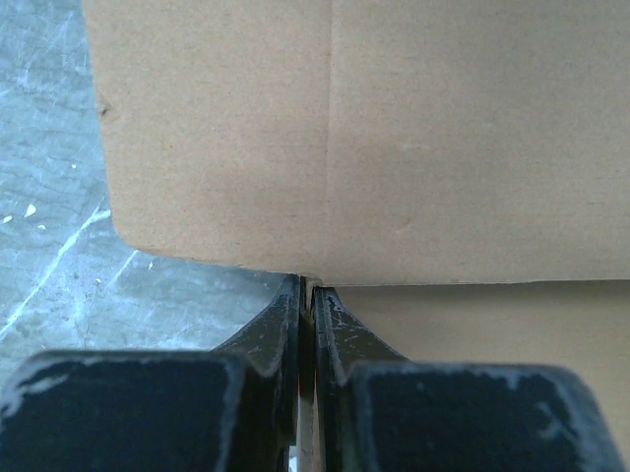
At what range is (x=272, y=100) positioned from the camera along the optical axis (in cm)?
12.2

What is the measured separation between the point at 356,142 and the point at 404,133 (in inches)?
0.63

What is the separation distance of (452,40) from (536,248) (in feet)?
0.267

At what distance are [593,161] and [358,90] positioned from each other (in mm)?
89

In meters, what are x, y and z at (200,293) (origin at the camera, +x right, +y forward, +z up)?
(-0.064, 0.217, -0.031)

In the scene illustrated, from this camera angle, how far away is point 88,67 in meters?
0.194

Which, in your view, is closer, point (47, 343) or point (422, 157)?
point (422, 157)

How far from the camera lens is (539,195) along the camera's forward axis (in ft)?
0.458

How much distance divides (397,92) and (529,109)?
0.154 feet

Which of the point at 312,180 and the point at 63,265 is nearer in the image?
the point at 312,180

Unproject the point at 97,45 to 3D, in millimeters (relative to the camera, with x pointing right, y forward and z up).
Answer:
(-67, 118, 60)

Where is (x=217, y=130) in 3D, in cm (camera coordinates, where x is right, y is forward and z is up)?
(-3.1, 12.3, 3.5)

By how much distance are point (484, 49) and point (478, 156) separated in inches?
1.34

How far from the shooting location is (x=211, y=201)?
0.127m

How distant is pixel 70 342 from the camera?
21.5 cm

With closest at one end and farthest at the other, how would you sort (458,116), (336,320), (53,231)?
1. (336,320)
2. (458,116)
3. (53,231)

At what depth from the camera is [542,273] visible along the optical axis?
14.6cm

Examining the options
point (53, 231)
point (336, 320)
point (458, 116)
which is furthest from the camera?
point (53, 231)

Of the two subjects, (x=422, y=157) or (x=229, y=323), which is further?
(x=229, y=323)

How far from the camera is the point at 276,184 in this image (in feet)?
0.417

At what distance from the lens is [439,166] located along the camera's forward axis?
0.430 feet

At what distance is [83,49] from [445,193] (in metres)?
0.190

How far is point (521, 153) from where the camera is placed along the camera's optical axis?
13.5 cm
